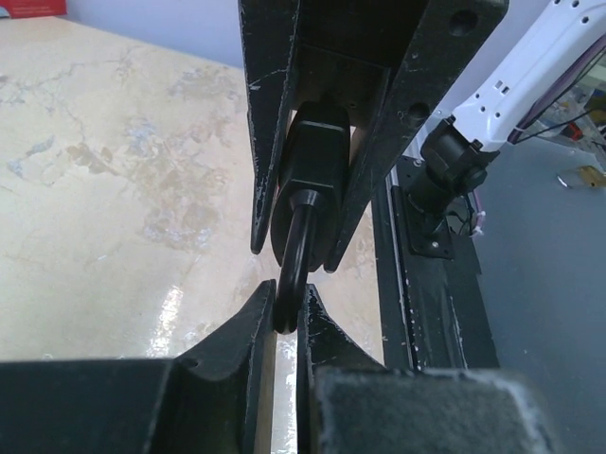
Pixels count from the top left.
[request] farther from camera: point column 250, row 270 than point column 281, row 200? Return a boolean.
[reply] true
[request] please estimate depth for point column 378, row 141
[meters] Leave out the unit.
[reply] 0.141
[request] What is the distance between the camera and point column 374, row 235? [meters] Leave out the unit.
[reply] 0.525
